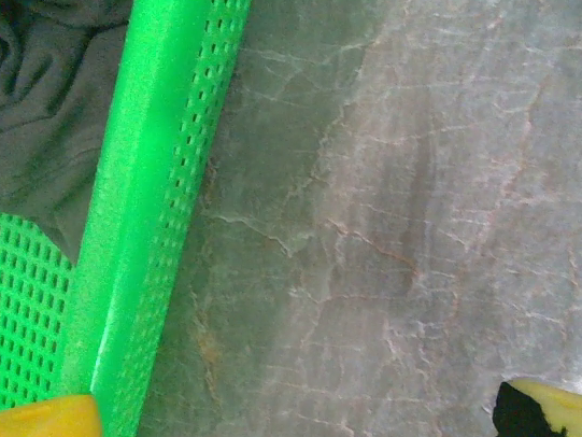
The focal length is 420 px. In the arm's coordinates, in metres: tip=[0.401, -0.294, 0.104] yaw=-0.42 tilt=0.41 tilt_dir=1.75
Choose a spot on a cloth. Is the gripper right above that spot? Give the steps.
Cloth: at (37, 51)
Going straight down, the gripper lands at: (345, 303)
Error right in the image ≈ -0.122 m
Error up in the image ≈ 0.106 m
Image right, in the arm's axes = (cos(yaw), sin(yaw)) = (cos(-0.42), sin(-0.42)) = (0.913, -0.408)
Image up, in the arm's axes = (-sin(yaw), cos(yaw)) = (0.408, 0.913)
Move = error right × image right + error up × image up = -0.122 × (0.913, -0.408) + 0.106 × (0.408, 0.913) = (-0.068, 0.147) m
New position = tip + move = (0.401, -0.294) + (-0.068, 0.147) = (0.333, -0.147) m
Length of the move = √((-0.068)² + 0.147²) = 0.162 m
Lined up (within 0.02 m)? 0.162 ≥ 0.02, so no
